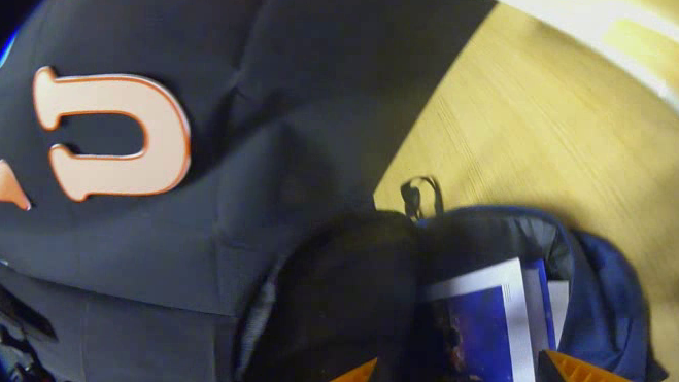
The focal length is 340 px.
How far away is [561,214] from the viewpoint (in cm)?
25.6

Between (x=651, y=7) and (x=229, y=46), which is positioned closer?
(x=651, y=7)

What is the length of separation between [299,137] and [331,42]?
186mm

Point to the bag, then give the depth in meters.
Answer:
(609, 305), 0.151 meters

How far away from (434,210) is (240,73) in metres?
0.36

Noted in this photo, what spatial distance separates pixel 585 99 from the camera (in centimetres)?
23.6

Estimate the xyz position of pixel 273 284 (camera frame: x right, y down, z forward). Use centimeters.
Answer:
(-3.5, 5.1, 15.6)

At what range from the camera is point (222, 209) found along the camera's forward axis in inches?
23.55

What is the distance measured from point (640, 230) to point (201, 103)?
1.717ft

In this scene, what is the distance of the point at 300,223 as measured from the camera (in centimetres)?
70.6

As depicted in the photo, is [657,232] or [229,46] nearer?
[657,232]

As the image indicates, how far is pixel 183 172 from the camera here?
1.697 ft

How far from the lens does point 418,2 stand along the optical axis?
1.228ft

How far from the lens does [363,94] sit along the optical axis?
495 millimetres

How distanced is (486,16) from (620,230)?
1.388 feet

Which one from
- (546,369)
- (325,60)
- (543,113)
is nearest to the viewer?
(546,369)

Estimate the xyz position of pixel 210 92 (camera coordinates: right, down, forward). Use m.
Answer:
(-0.187, -0.152, 0.412)

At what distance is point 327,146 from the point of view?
0.57 meters
